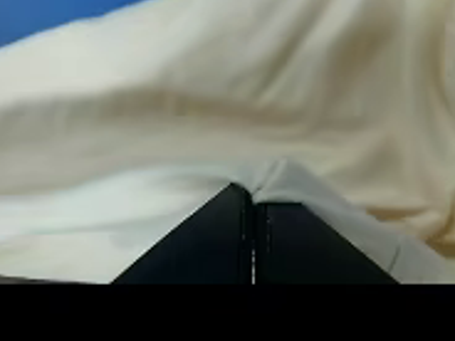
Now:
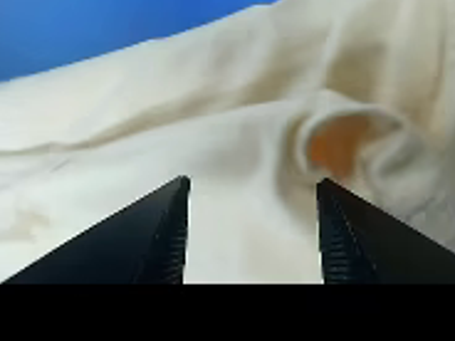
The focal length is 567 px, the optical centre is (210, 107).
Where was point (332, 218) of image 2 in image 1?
on the gripper
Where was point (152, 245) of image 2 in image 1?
on the gripper
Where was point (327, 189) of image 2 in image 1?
on the gripper
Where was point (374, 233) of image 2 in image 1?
on the gripper
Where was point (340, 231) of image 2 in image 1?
on the gripper
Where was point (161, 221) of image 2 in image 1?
on the gripper
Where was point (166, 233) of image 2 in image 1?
on the gripper
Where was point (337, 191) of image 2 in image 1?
on the gripper
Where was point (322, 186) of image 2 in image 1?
on the gripper
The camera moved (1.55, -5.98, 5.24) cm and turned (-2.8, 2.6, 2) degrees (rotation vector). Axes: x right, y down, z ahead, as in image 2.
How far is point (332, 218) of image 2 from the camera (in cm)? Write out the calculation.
In image 1: it moves with the camera, so can't triangulate
Depth by eye ≈ 14.9 cm
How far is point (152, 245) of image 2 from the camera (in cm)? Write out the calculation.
In image 1: it moves with the camera, so can't triangulate
Depth by eye ≈ 12.7 cm
